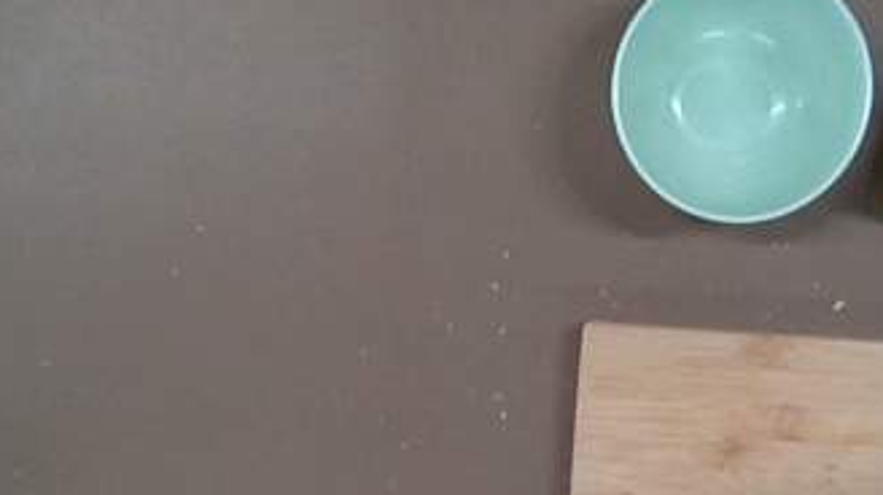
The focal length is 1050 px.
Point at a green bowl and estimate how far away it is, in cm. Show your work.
Location: (741, 63)
Edges: (612, 90), (870, 90)
Apparent size = 870 - 612 = 258 px
True size ≈ 11.8 cm
Depth = focal length * true size / apparent size = 1050 * 11.8 / 258 = 48.0 cm
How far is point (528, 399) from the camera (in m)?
0.553
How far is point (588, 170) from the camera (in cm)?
53.5
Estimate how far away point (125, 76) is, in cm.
53.3
